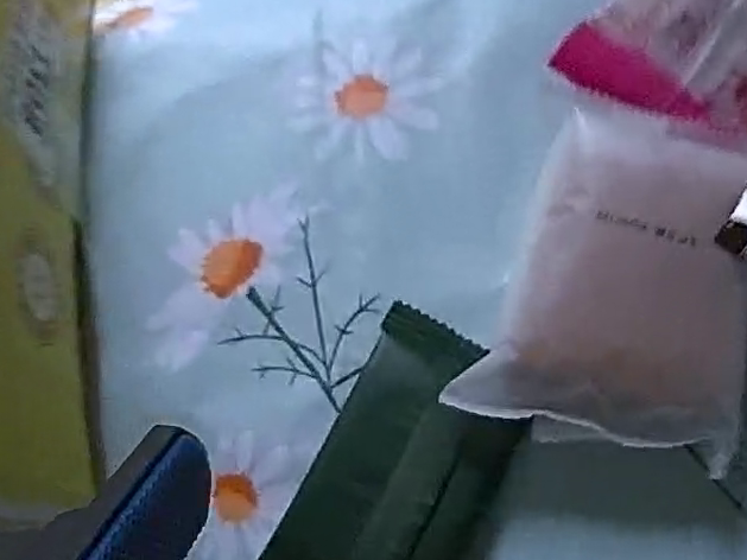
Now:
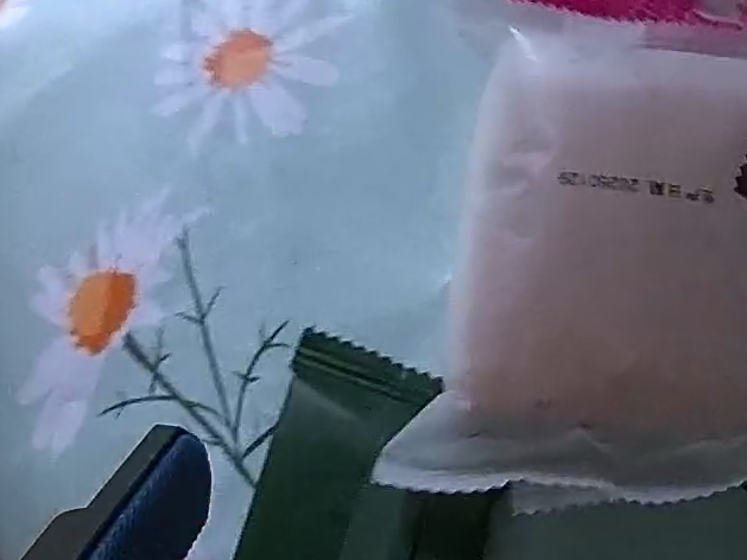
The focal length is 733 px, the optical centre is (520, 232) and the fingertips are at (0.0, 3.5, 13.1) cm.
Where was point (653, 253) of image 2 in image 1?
[652, 275]
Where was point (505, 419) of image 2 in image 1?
[536, 373]
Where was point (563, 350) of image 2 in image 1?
[582, 333]
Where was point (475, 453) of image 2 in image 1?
[511, 396]
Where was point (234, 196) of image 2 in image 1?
[349, 198]
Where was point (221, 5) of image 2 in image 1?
[350, 53]
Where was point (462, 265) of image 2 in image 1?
[519, 267]
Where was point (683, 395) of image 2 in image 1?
[659, 370]
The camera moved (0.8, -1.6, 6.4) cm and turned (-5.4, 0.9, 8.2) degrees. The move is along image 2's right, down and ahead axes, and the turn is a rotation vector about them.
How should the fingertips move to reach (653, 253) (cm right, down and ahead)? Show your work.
In image 1: (652, 275)
Lens distortion: small
Without the rotation = (652, 275) rotated by (5.4, -0.9, -8.2) degrees = (640, 188)
Parallax in y = 188 − 253 = -65 px
Pixels from centre = 188 − 232 = -44 px
Depth = (focal length × move down − pixels from centre × move ahead) ÷ parallax = (733 × (-1.6) − (-44) × 6.4) ÷ (-65) = (-1172.8 − (-281.6)) ÷ (-65) = -891.2 ÷ (-65) = 13.7 cm
Right of the camera = (x − centre x) × depth ÷ focal length = (653 − 520) × 13.7 ÷ 733 = 2.5 cm
Down from the camera = (y − centre y) × depth ÷ focal length = (253 − 232) × 13.7 ÷ 733 = 0.4 cm
Offset = (right, down, depth) − fingertips = (2.5, 0.4, 13.7) − (0.0, 3.5, 13.1) = (2.5, -3.1, 0.6) cm
Between the fingers? no
